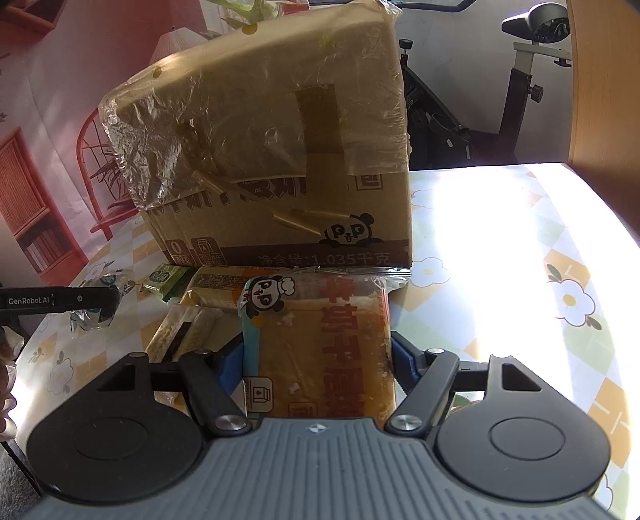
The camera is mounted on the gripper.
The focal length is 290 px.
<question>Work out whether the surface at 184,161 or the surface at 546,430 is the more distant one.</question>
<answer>the surface at 184,161</answer>
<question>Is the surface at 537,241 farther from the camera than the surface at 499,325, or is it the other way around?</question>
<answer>the surface at 537,241</answer>
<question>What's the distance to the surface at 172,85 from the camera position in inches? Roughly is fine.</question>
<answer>approximately 7 inches</answer>
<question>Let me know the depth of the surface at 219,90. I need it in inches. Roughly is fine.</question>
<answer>approximately 7 inches</answer>
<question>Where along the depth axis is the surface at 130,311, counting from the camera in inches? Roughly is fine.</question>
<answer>approximately 12 inches</answer>
